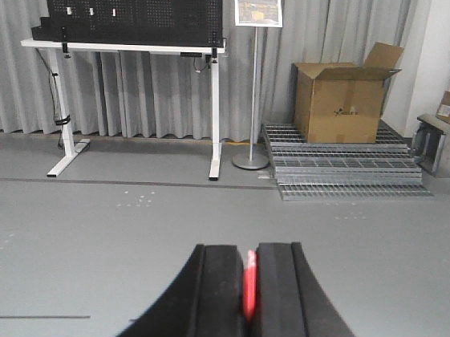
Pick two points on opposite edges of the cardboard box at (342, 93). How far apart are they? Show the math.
True size ≈ 62.1 cm
Edges: (296, 93), (384, 93)
Size in the image = 384 - 296 = 88 px
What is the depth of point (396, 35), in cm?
293.6
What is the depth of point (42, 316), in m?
1.46
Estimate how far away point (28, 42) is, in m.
2.23
